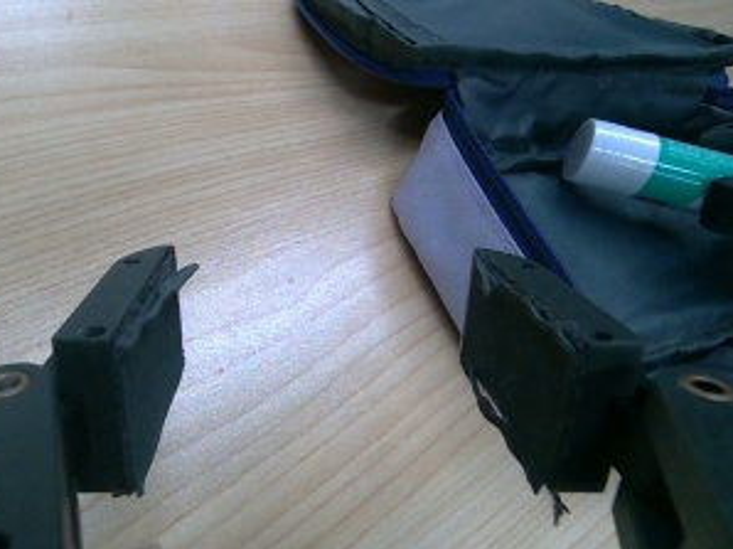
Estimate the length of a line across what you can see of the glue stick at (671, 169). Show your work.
Actual span ~ 2.4 cm
Opposite edges: (663, 202), (679, 140)
Apparent span = sqrt((679 - 663)**2 + (202 - 140)**2) = 64 px
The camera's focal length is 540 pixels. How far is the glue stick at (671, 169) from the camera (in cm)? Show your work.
Depth = focal length * actual span / apparent span = 540 * 2.4 / 64 = 20.2 cm
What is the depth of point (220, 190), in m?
0.182
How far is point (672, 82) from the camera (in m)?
0.245
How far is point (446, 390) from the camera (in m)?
0.172
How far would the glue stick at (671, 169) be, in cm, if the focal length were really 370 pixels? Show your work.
Depth = focal length * actual span / apparent span = 370 * 2.4 / 64 = 13.9 cm
